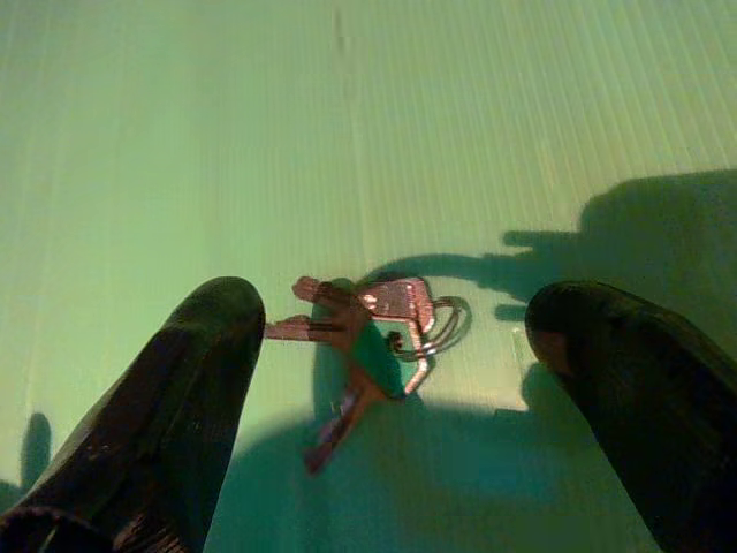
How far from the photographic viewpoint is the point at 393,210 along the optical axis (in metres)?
0.130

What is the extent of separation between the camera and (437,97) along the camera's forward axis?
0.133 metres

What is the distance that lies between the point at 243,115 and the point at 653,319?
14.9cm

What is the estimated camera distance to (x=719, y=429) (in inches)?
2.38

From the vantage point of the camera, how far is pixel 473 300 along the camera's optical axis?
116 millimetres

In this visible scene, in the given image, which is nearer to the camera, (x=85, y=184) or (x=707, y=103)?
(x=707, y=103)

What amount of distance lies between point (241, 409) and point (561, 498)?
0.068 meters

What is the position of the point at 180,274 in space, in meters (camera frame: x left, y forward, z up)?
(0.067, 0.165, -0.001)

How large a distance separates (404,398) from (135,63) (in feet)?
0.664

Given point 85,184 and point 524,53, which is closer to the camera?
point 524,53

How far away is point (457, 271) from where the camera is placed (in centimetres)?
11.9

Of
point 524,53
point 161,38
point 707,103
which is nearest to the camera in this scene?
point 707,103

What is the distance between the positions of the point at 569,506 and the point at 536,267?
52 mm

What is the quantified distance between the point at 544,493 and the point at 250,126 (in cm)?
14.6

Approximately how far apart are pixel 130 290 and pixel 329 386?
3.81 inches

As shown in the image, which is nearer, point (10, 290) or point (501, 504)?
point (501, 504)

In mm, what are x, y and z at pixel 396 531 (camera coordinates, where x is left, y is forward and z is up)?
(-7, 110, -62)

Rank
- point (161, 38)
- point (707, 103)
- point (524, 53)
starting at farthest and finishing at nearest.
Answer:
point (161, 38) → point (524, 53) → point (707, 103)

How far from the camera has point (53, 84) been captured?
255 millimetres

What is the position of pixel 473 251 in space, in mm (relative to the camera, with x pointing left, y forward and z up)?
(-27, 117, 5)

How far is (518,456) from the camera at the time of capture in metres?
0.102

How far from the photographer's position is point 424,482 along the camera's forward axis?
0.110m

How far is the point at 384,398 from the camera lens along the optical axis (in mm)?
119
